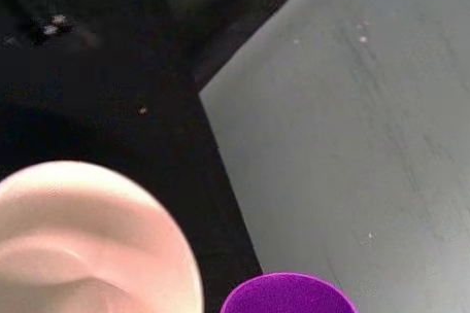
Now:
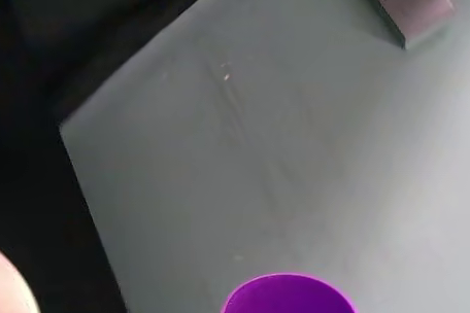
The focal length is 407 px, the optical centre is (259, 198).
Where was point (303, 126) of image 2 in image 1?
[453, 89]
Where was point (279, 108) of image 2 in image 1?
[424, 70]
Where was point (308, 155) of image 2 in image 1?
[457, 123]
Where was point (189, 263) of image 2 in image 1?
[315, 235]
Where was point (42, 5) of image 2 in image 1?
out of view
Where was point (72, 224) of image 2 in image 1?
[215, 185]
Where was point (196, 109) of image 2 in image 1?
[328, 75]
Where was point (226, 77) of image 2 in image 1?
[362, 39]
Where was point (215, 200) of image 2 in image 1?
[347, 170]
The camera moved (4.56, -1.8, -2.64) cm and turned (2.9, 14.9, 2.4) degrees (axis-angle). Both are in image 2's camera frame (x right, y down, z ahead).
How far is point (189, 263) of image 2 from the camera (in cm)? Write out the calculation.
Same point in image 1: (315, 235)
Lens distortion: small
Corrected for the turn = (315, 235) rotated by (-2.9, -14.9, -2.4) degrees = (211, 256)
Shift in x = 211 - 189 = 22 px
Pixels from centre = 211 - 259 = -48 px
Depth = (focal length × move right - pixels from centre × move ahead) / shift = (407 × 4.56 - (-48) × (-2.64)) / 22 = (1855.92 - 126.72) / 22 = 1729.2 / 22 = 78.6 cm
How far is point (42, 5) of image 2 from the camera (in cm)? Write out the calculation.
Same point in image 1: out of view, so can't triangulate
Depth by eye ≈ 75.2 cm
